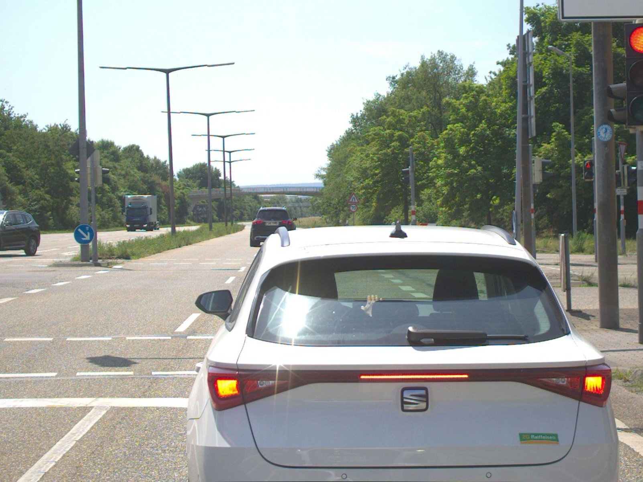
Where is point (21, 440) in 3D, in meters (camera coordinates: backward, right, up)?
(-9.12, -1.99, -1.31)

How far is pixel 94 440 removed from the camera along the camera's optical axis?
916 centimetres

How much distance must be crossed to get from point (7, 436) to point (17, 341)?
7171 millimetres

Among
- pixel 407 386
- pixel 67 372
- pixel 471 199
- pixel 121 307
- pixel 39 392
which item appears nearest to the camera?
pixel 407 386

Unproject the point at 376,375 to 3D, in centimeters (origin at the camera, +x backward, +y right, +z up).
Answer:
(-478, 19, -46)

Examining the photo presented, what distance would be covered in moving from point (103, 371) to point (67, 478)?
5.24 meters

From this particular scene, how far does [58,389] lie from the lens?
38.5 ft

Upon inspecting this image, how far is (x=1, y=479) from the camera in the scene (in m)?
7.81

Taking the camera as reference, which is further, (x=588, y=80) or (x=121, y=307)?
(x=588, y=80)

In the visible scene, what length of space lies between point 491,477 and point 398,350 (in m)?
0.54

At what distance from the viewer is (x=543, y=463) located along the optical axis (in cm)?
475

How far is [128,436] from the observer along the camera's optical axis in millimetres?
9335

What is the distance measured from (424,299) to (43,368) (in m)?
9.04

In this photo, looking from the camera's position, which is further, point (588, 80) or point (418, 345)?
point (588, 80)

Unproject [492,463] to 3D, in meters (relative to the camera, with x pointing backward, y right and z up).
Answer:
(-4.73, 0.59, -0.76)

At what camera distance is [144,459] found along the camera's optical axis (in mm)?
8487

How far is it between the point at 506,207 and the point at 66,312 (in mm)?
44978

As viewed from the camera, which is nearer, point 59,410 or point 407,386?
point 407,386

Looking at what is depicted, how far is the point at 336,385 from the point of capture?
477 centimetres

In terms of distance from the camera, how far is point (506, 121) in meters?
64.5

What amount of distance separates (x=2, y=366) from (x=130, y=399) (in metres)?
2.86

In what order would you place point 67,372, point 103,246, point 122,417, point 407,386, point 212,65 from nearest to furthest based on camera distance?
point 407,386 → point 122,417 → point 67,372 → point 103,246 → point 212,65

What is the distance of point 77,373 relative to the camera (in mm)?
12923
